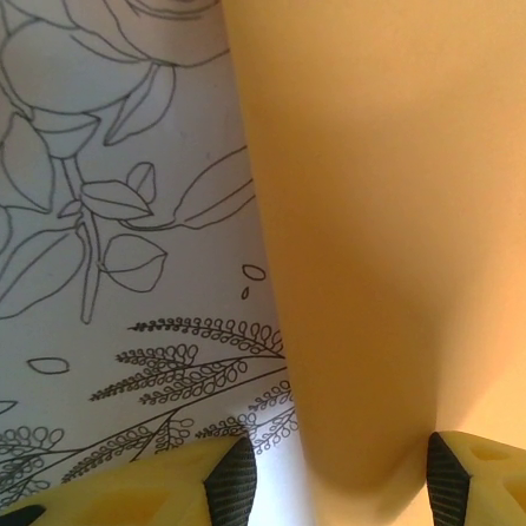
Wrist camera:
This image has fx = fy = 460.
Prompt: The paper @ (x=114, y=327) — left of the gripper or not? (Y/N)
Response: Y

